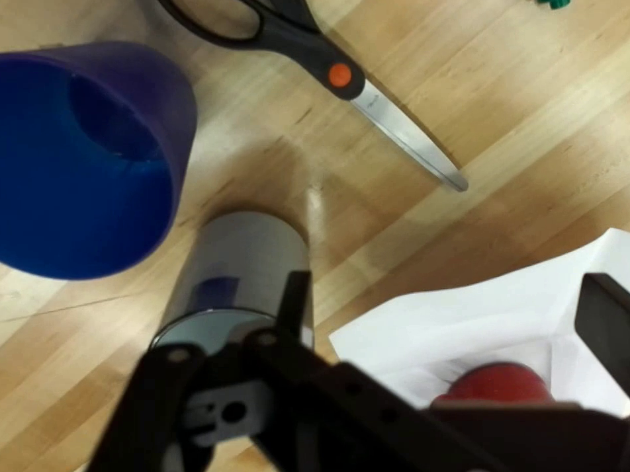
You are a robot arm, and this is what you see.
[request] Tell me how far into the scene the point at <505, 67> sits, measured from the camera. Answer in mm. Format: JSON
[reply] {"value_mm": 244}
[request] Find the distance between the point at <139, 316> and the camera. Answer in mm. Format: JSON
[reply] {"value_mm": 317}
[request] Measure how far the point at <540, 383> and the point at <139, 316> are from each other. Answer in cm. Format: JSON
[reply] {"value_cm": 27.4}
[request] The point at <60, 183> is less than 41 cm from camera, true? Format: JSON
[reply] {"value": true}
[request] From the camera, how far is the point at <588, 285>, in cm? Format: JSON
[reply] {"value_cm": 14.6}
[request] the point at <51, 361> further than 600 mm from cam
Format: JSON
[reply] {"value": false}
